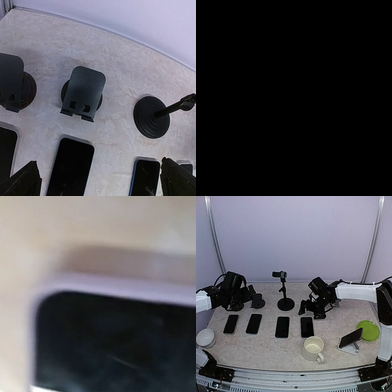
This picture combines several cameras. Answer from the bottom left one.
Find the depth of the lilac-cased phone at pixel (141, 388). about 13.5 centimeters
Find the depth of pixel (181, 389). about 13.0 centimeters
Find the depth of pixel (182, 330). about 12.6 centimeters
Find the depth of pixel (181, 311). about 12.4 centimeters
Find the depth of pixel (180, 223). about 12.7 centimeters
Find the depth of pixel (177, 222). about 12.7 centimeters
